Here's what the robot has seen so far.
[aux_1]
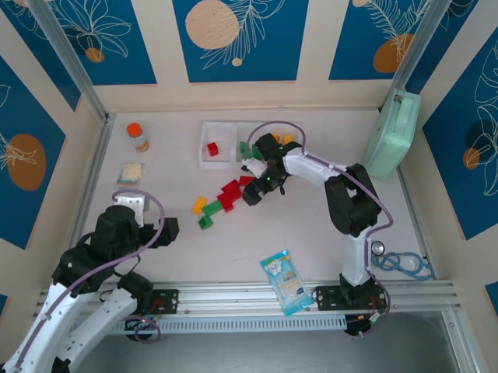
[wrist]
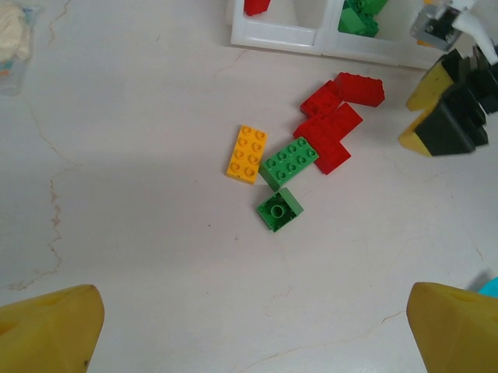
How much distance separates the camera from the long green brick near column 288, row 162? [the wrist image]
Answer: roughly 33.2 centimetres
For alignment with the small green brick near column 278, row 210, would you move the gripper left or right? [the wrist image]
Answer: right
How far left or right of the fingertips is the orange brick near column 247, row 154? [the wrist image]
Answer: left: 0.6 centimetres
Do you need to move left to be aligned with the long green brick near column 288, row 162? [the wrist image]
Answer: nope
